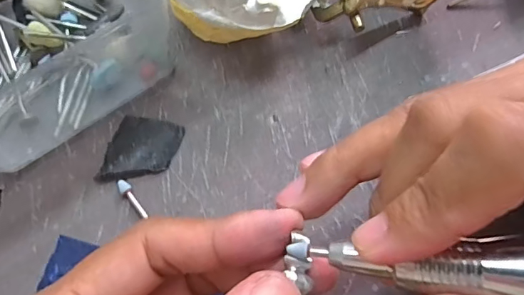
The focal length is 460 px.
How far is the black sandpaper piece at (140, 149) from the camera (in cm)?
19.3
